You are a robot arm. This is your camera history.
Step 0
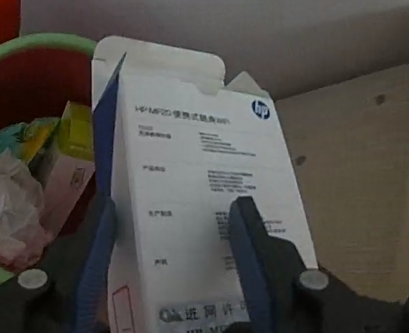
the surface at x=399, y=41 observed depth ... 39.9 centimetres.
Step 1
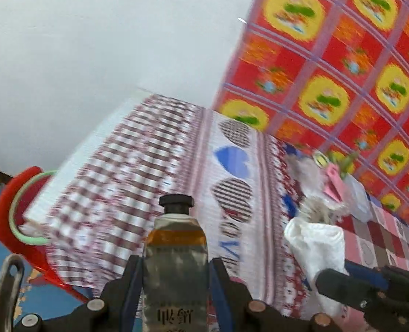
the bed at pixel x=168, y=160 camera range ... 37.6 centimetres.
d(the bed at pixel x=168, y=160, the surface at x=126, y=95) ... 25.7 centimetres.
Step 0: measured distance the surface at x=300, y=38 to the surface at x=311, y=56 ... 3.0 centimetres.
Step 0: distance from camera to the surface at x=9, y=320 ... 6.8 centimetres.
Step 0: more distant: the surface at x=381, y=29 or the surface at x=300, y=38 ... The surface at x=300, y=38.
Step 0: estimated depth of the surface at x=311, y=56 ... 48.2 centimetres.
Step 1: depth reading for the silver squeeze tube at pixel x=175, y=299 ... 9.7 centimetres.
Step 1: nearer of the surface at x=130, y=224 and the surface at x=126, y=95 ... The surface at x=130, y=224.
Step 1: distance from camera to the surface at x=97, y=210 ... 26.8 centimetres.
